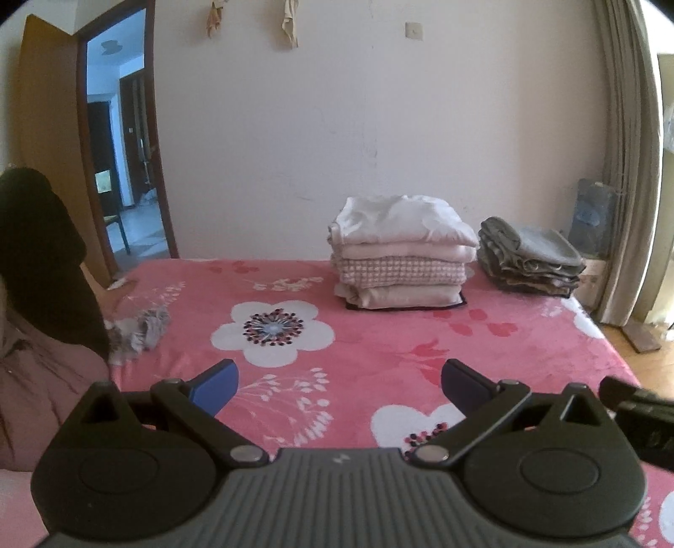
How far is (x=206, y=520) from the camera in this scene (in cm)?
4.0

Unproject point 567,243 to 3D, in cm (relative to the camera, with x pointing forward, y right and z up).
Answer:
(69.4, 63.0, 13.1)

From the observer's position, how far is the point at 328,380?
53.8 cm

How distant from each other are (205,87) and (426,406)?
1.780 meters

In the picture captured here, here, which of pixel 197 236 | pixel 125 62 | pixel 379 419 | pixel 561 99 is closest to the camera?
pixel 379 419

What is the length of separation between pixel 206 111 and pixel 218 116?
0.290 ft

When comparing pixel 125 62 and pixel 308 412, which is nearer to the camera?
pixel 308 412

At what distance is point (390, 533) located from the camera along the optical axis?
40 millimetres

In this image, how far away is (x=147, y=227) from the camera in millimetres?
2774

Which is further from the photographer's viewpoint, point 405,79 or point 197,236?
point 197,236

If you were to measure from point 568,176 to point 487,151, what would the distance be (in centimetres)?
52.5

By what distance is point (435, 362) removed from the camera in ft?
1.859

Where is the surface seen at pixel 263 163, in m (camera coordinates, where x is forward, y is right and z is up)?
(1.532, -0.395, 0.671)

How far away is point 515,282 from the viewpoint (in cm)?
72.0

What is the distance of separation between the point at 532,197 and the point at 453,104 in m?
0.651

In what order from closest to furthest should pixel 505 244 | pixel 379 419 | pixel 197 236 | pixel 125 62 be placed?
pixel 379 419 < pixel 505 244 < pixel 197 236 < pixel 125 62

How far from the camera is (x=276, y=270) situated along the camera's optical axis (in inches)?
36.11

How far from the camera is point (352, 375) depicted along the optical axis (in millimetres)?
545

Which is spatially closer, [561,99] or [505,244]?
[505,244]

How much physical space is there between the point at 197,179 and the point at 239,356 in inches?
56.23

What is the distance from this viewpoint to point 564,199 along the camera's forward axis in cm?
137.9

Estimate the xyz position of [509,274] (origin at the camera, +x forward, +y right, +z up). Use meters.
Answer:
(0.719, 0.432, 0.043)

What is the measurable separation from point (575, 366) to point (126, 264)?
299.1 cm
